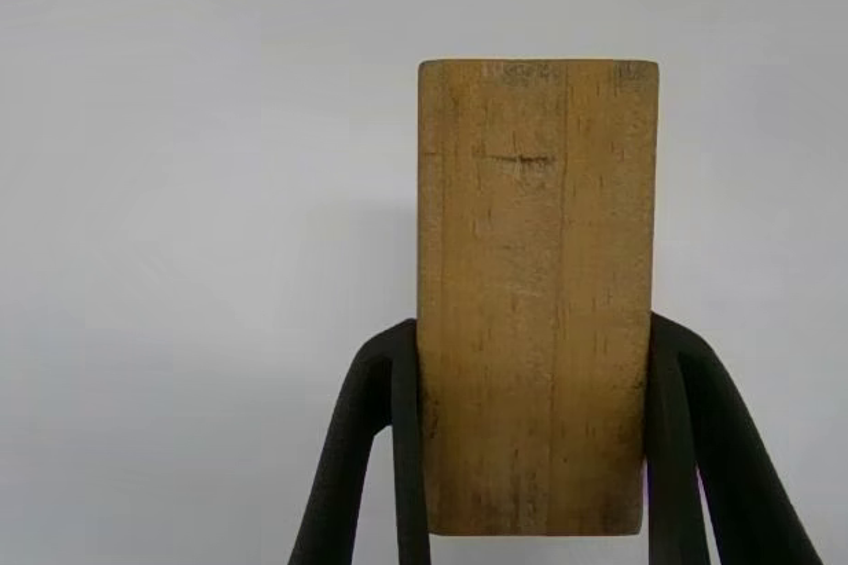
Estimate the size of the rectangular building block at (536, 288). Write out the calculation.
Actual size ≈ 6.5 cm
Edges: (535, 535), (538, 59)
Size in pixels = √((538 - 535)² + (535 - 59)²) = 476 px
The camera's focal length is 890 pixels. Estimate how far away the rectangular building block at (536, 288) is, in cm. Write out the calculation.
Depth = focal length × actual size / size in pixels = 890 × 6.5 / 476 = 12.2 cm
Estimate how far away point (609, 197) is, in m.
0.12
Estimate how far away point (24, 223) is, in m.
0.19
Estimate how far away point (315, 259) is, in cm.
19.2
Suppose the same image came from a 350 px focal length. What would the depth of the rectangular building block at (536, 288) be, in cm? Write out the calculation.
Depth = focal length × actual size / size in pixels = 350 × 6.5 / 476 = 4.8 cm
